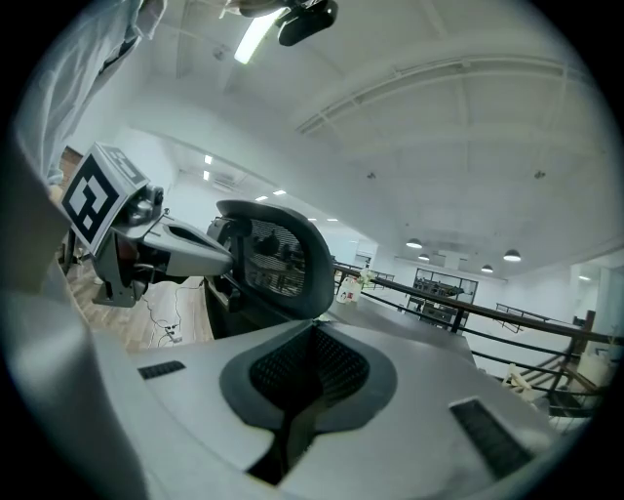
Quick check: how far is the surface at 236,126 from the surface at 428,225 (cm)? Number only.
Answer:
536
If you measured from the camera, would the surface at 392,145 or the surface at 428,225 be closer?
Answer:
surface at 392,145
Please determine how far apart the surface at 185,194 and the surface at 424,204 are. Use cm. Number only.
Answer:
778
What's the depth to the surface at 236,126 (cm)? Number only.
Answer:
184
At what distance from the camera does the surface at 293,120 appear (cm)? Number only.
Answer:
214
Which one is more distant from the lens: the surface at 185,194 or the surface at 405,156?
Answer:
surface at 185,194
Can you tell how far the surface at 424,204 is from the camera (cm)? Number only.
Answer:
315
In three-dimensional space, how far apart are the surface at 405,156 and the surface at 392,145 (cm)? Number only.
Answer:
35
